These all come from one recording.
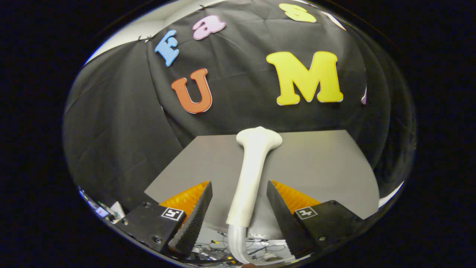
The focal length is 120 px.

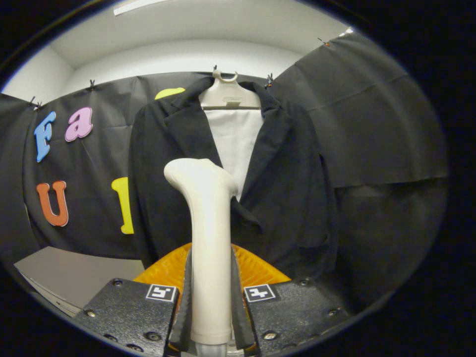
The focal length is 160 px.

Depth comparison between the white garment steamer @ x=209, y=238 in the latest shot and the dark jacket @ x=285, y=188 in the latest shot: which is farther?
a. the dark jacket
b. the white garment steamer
a
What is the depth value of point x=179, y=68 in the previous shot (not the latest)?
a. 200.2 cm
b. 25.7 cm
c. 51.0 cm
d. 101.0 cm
c
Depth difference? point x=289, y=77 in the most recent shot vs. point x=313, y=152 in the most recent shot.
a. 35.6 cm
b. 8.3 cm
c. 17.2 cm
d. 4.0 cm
a
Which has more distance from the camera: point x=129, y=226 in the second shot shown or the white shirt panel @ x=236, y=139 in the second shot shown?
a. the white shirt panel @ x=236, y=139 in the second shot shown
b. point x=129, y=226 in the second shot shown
b
